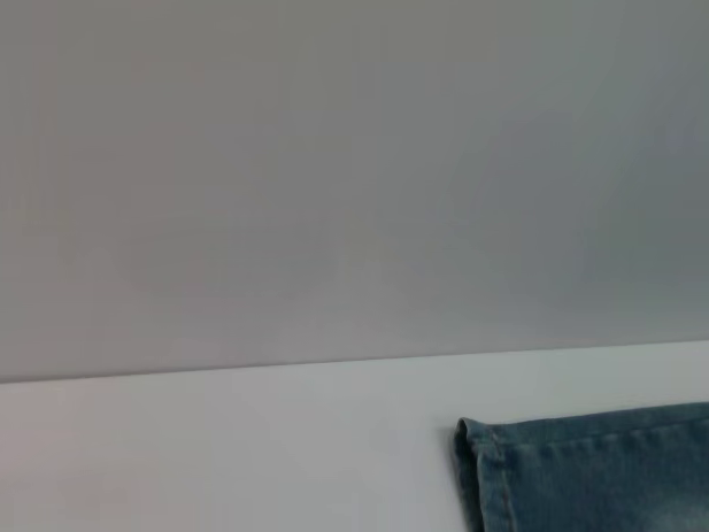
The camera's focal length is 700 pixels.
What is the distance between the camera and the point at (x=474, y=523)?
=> It's 13.8 inches away.
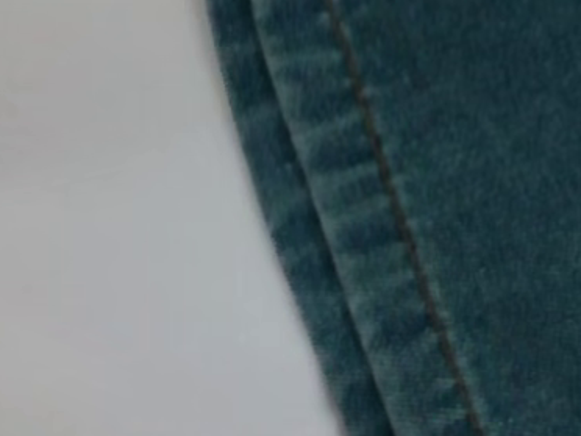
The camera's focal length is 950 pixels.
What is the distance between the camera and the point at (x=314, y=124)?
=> It's 8.3 inches away.
